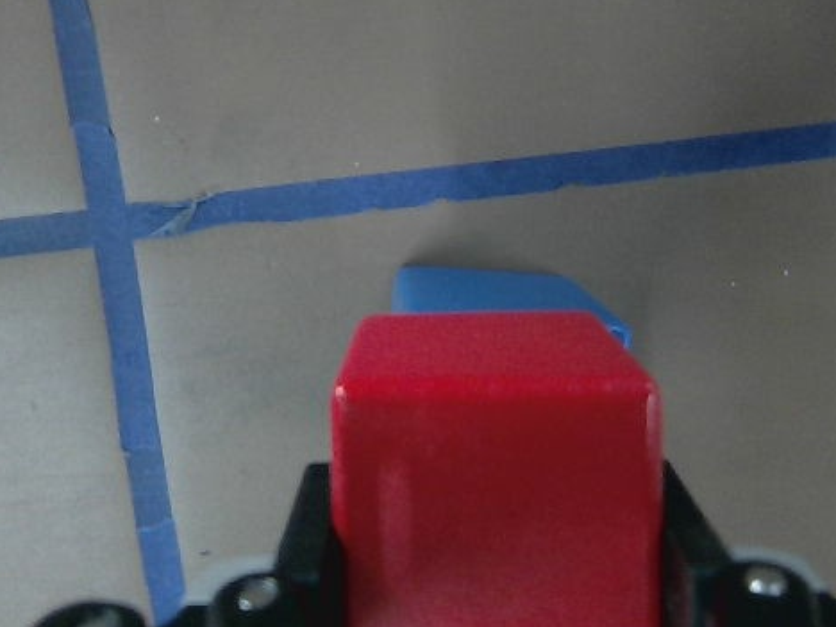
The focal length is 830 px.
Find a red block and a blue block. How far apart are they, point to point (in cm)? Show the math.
Red block: at (495, 476), depth ≈ 12.4 cm
Blue block: at (499, 292), depth ≈ 21.7 cm
Offset across the image ≈ 2.0 cm
Depth offset = 21.7 − 12.4 = 9.3 cm
Straight-line distance = √(offset across the image² + depth offset²) = √(2.0² + 9.3²) = 9.5 cm
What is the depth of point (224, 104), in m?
0.212
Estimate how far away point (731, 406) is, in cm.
23.5
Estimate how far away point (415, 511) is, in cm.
12.4
